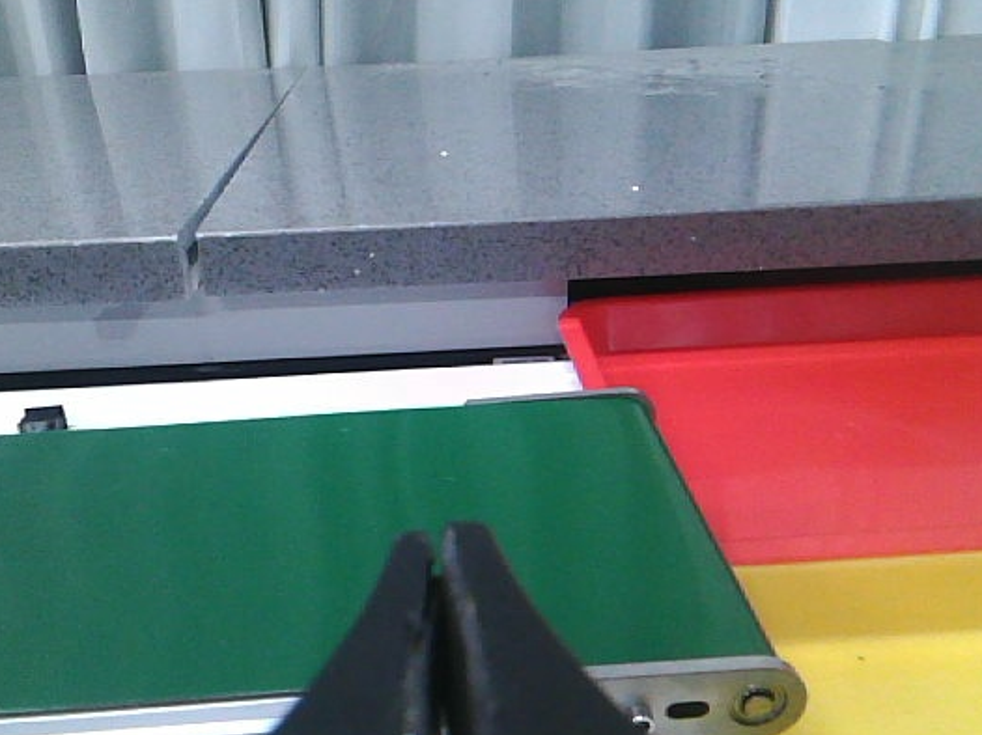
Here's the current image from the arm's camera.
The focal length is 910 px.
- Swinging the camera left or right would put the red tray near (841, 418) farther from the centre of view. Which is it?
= left
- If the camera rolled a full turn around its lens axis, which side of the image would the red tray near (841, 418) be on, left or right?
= right
